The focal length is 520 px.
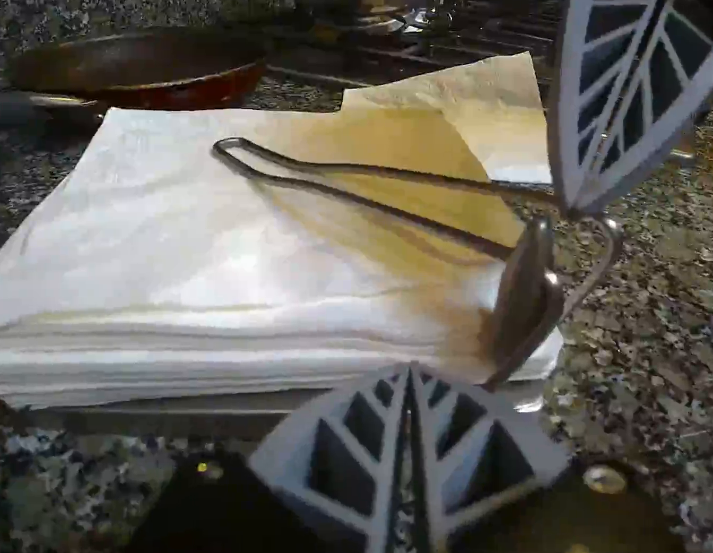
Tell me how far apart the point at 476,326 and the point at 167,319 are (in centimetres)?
8.1

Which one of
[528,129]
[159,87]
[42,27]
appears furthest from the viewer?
[42,27]

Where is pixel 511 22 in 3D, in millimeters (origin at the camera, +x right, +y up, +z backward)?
(216, 357, -676)

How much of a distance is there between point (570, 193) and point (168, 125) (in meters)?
0.206

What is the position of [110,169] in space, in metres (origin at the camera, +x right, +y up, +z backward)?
(-0.101, 0.042, -0.208)

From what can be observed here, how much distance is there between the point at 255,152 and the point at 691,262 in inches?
8.70

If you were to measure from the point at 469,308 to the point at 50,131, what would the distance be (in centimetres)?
35.5

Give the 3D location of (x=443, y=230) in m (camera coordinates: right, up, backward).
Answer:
(0.029, 0.014, -0.168)

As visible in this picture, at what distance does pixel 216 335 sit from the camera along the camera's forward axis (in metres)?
0.136

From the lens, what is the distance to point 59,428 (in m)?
0.162

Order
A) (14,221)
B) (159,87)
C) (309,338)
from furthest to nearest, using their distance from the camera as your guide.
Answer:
(159,87), (14,221), (309,338)

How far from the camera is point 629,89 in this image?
0.106m

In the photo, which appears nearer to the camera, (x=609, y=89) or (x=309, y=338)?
(x=609, y=89)

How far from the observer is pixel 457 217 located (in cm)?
18.0

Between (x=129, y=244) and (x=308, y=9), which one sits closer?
(x=129, y=244)

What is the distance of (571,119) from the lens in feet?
0.353

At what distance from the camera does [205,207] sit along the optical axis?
0.183 meters

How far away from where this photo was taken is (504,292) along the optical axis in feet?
0.417

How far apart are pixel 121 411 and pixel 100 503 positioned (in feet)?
0.086

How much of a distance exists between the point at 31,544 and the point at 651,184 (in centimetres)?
36.1

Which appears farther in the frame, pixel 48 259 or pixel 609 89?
pixel 48 259

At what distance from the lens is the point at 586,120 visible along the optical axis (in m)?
0.107

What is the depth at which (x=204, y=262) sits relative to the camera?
0.152 m
